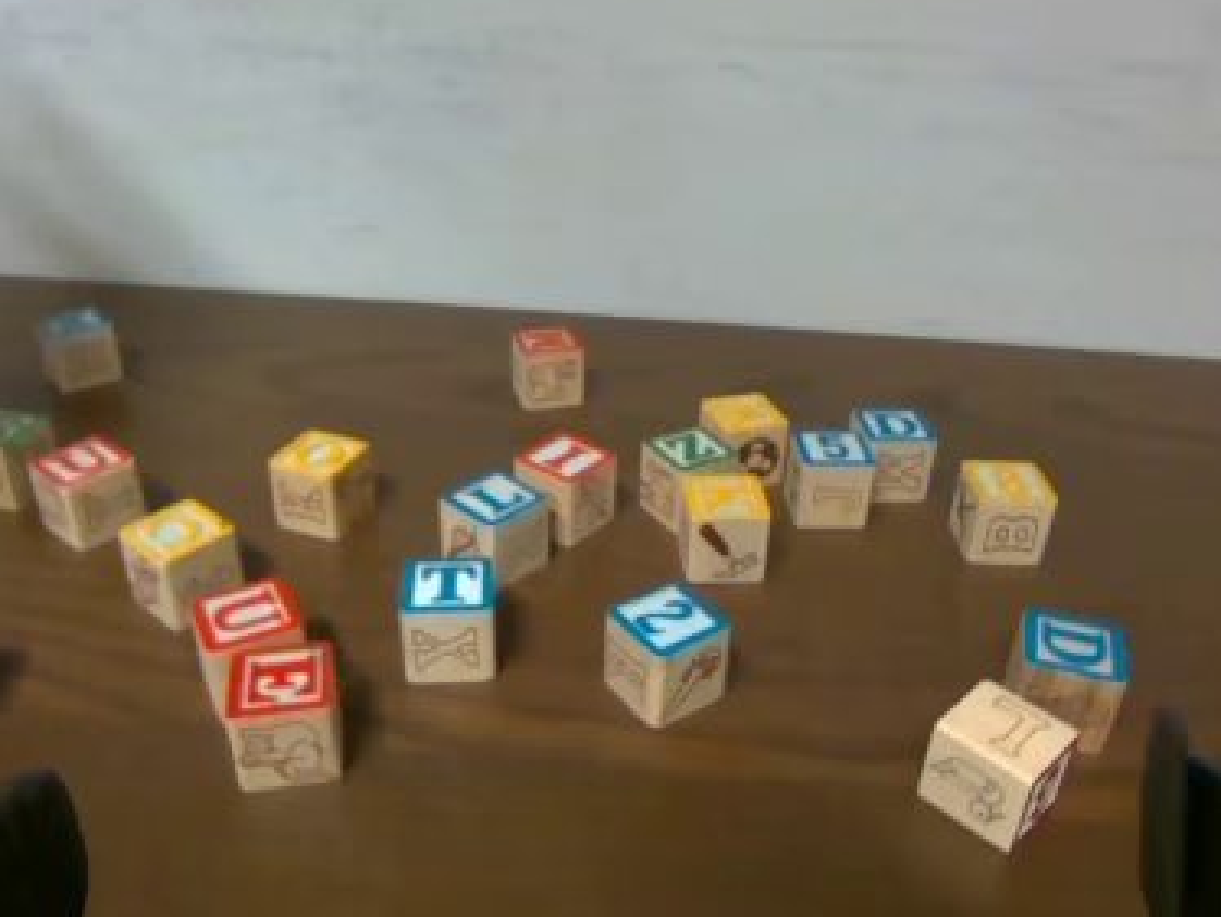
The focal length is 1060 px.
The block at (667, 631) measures 0.045 m across.
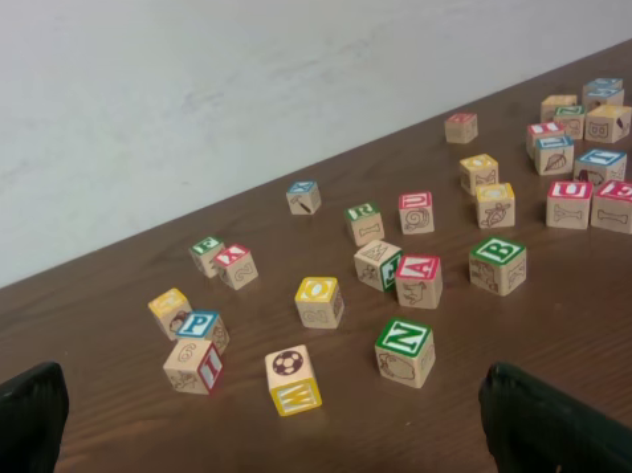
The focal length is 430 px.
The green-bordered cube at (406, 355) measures 0.041 m across.
